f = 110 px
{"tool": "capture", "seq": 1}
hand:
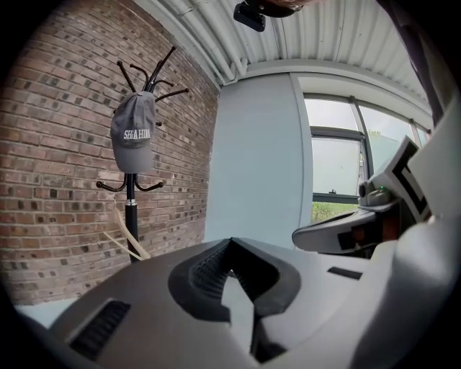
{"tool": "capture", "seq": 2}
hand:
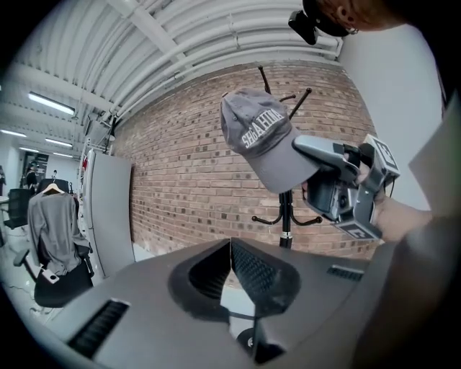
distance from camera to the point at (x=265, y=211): 69.5 centimeters
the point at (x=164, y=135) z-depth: 104.0 centimeters
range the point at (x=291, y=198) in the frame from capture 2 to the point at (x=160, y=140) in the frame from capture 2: 136.0 centimeters
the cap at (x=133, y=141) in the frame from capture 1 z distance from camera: 24.0 centimeters
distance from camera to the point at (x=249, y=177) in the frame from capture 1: 117.4 centimeters
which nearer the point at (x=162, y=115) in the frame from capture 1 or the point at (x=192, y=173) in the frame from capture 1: the point at (x=162, y=115) in the frame from capture 1
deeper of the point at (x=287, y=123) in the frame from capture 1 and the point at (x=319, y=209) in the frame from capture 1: the point at (x=319, y=209) in the frame from capture 1
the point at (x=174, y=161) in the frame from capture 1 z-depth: 85.6 centimeters
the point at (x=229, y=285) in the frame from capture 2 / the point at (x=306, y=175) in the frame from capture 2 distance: 104.7 centimeters
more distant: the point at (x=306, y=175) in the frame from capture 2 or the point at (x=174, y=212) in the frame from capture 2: the point at (x=174, y=212) in the frame from capture 2
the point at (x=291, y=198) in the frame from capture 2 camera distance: 39.2 centimeters
